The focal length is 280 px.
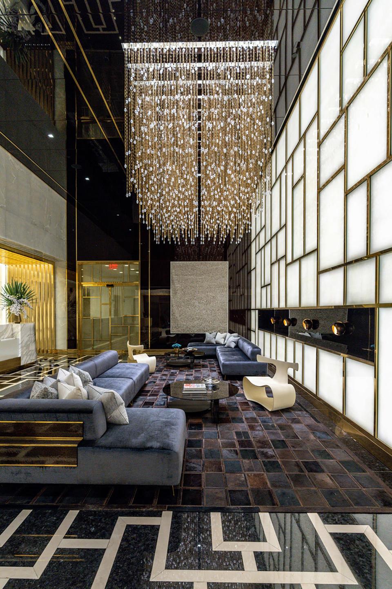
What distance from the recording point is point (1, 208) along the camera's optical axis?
6.17 metres

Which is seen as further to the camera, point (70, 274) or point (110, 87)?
point (70, 274)

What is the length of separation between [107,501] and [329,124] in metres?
4.31

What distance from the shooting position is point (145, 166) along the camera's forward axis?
16.2ft

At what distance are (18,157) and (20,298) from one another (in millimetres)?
3416

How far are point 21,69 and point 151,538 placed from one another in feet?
26.4

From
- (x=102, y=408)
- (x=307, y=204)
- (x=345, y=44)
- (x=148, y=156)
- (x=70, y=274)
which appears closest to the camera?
(x=102, y=408)

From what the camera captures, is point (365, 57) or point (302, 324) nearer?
point (365, 57)

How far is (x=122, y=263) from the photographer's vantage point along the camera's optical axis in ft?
29.1

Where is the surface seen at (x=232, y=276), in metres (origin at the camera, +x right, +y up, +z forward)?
(1.12, 0.55, 8.77)

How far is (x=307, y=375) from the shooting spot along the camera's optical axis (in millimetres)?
4203

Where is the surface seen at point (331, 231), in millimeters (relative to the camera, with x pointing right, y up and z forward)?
(1599, 738, 3328)

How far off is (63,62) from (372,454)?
740 centimetres

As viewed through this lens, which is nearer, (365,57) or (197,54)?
(365,57)

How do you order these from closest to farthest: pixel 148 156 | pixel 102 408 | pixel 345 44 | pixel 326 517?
pixel 326 517
pixel 102 408
pixel 345 44
pixel 148 156

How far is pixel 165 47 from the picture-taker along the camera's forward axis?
397cm

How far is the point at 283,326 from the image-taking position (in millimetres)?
5086

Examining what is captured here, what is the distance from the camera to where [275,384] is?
3.85m

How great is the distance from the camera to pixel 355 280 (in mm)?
2822

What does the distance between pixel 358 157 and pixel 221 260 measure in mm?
6230

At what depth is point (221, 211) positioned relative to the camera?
5.69 metres

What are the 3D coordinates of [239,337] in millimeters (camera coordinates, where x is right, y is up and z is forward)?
(1144, -1128, 7484)

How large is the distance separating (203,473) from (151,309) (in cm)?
673
